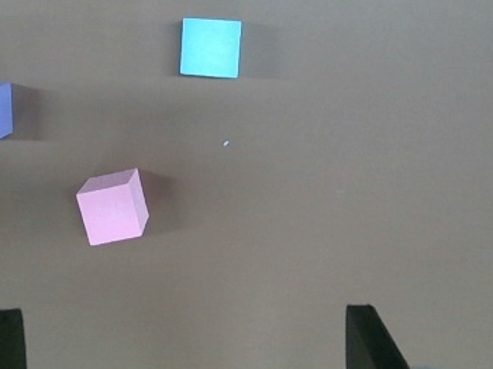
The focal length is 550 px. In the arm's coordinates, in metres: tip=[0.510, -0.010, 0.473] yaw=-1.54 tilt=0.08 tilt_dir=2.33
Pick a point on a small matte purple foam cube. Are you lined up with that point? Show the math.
Small matte purple foam cube: at (110, 199)
Where the gripper would land: (231, 100)
Error right in the picture ≈ -0.129 m
Error up in the picture ≈ -0.097 m
Picture right, in the arm's axes = (cos(yaw), sin(yaw)) = (cos(-1.54), sin(-1.54)) = (0.031, -1.000)
Picture up, in the arm's axes = (-sin(yaw), cos(yaw)) = (1.000, 0.031)
Move = error right · picture right + error up · picture up = -0.129 · (0.031, -1.000) + (-0.097) · (1.000, 0.031) = (-0.101, 0.126) m
Goal = tip + move = (0.510, -0.010) + (-0.101, 0.126) = (0.409, 0.116) m
Length of the move = √((-0.101)² + 0.126²) = 0.161 m
Lined up (within 0.02 m)? 0.161 ≥ 0.02, so no
